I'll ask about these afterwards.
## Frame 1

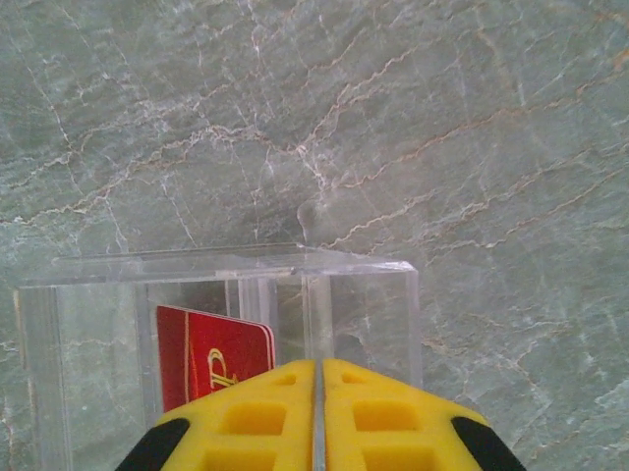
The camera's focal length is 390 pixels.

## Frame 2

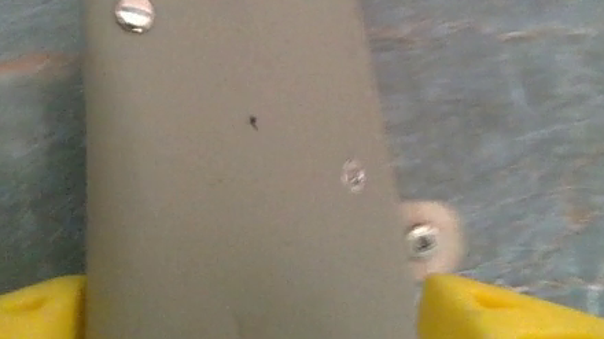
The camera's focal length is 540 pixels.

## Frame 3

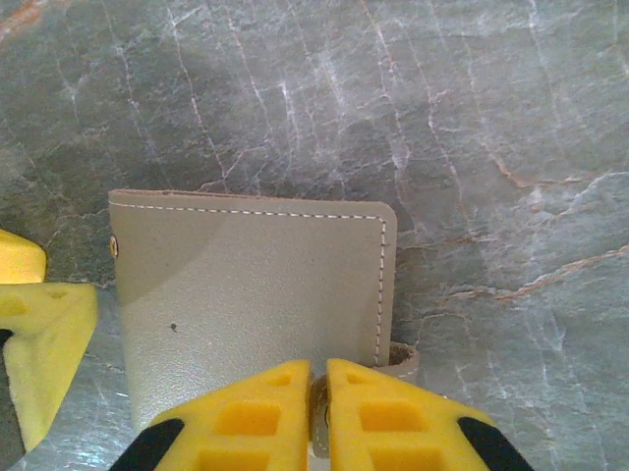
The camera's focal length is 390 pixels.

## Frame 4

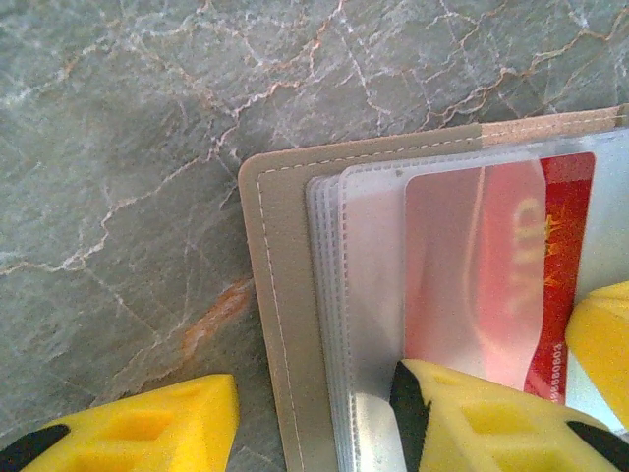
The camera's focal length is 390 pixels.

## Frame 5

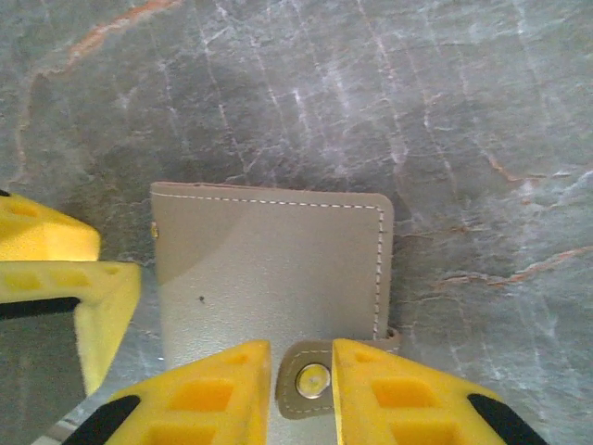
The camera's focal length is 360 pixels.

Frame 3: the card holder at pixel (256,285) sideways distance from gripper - 16 mm to the left
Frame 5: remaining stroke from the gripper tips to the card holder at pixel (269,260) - 22 mm
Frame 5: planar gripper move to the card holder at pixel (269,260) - 10 mm to the left, then 15 mm up
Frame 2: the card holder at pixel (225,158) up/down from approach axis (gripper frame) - 16 mm up
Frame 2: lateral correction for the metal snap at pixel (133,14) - 24 mm to the left
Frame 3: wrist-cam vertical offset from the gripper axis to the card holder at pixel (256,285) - 18 mm up
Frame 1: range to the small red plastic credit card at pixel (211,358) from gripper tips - 52 mm
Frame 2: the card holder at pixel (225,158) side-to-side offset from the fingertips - 7 mm to the left
